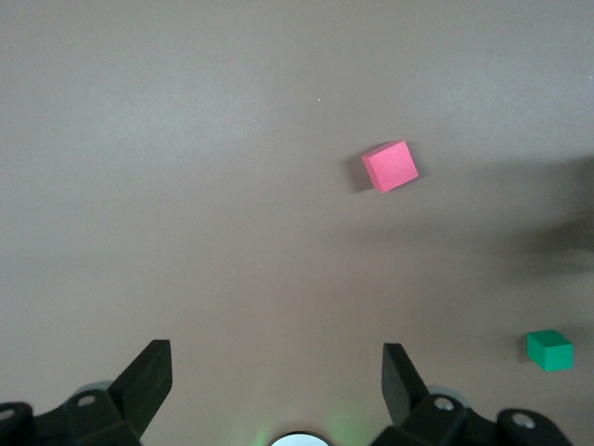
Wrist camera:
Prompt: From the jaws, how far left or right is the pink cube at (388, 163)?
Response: Estimate: 14.2 cm right.

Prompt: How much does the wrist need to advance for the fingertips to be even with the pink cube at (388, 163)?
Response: 38.6 cm in the pointing direction.

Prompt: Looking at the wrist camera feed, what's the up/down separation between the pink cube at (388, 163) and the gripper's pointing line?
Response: Just 12.4 cm up.

